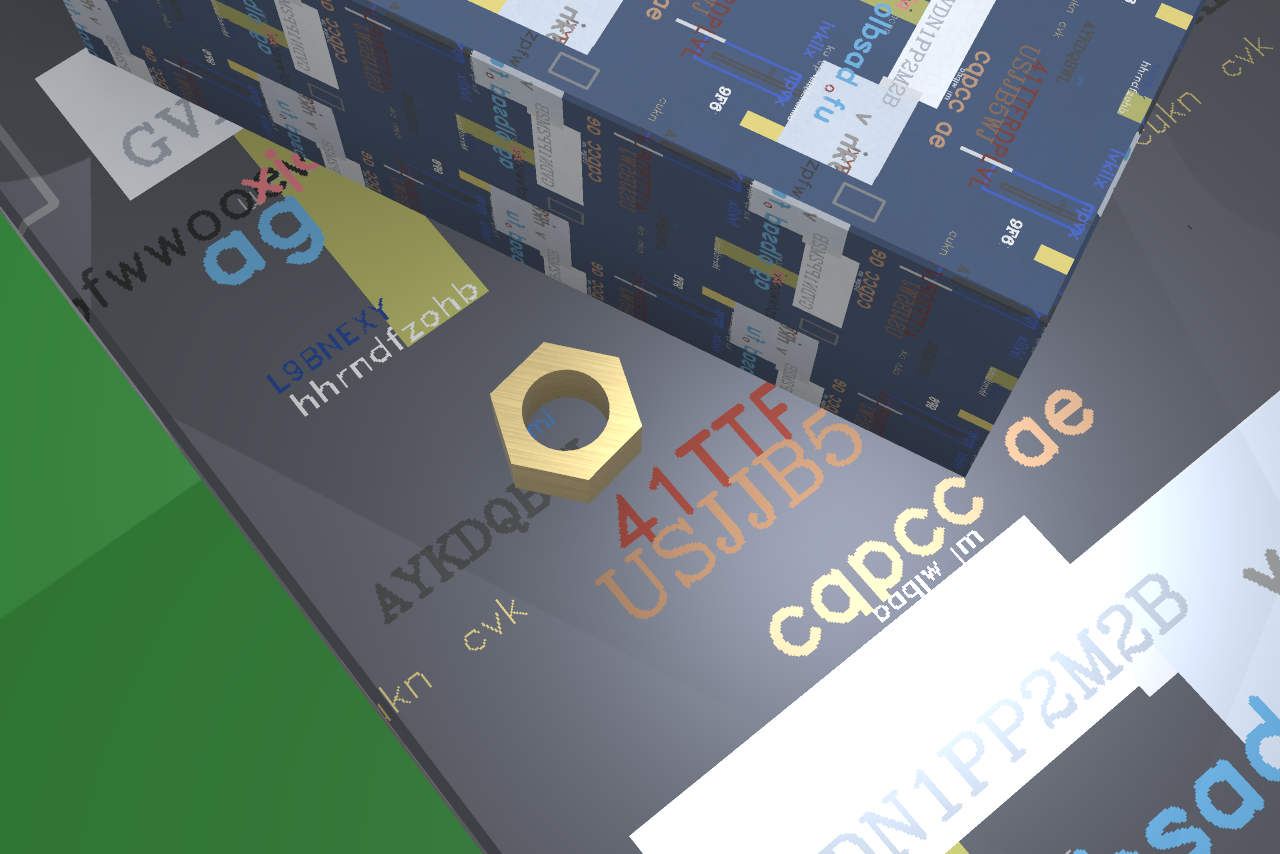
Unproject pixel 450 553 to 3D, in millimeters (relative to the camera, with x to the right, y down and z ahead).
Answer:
(-36, 24, 328)

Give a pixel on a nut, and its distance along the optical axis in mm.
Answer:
(562, 381), 332 mm

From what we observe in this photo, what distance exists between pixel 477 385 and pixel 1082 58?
0.429ft

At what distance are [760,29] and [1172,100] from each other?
4.85 inches

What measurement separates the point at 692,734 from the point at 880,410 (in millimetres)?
71

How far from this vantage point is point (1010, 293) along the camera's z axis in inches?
10.62

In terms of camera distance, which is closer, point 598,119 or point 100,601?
point 598,119

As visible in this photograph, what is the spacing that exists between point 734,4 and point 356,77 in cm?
7.3

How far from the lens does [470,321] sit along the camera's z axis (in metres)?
0.346

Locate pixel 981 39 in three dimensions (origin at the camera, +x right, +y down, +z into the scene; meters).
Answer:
(0.057, -0.065, 0.288)

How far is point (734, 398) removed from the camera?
0.340m

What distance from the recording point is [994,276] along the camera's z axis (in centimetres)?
27.1

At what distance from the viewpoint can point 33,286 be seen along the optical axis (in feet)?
3.822

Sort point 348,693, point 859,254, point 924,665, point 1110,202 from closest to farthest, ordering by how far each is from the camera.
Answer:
point 859,254 < point 924,665 < point 1110,202 < point 348,693

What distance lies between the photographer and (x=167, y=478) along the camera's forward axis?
43.87 inches

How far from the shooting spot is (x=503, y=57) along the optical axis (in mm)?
285

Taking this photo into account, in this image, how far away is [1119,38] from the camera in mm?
288

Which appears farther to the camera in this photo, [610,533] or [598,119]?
[610,533]
